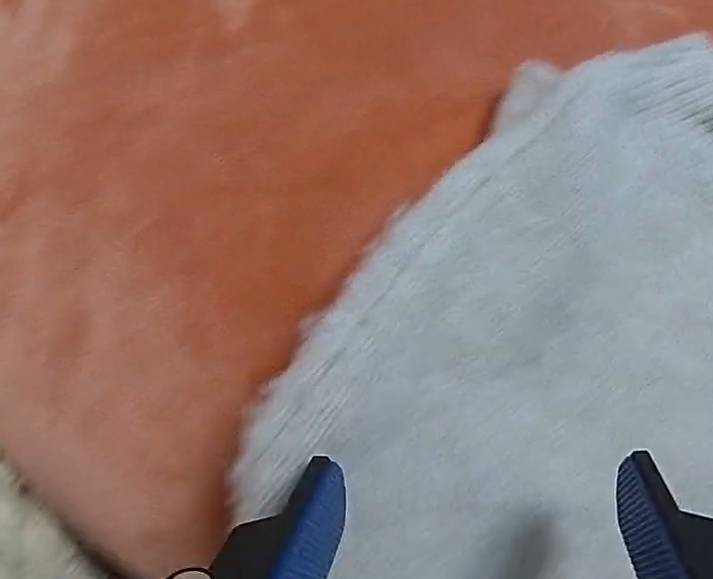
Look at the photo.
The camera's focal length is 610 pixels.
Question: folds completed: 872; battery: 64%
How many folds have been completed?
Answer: 872 folds

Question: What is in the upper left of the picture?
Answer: It is a soft, smooth orange fabric, like a blanket.

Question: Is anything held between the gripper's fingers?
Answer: No, the fingers are open and nothing is clearly gripped between them.

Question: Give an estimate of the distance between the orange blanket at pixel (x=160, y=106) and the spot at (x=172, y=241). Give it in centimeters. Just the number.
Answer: 5.6

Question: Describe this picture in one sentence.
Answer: An open gripper with blue-padded fingers is above a fluffy pale grey cloth that lies on a soft orange one.

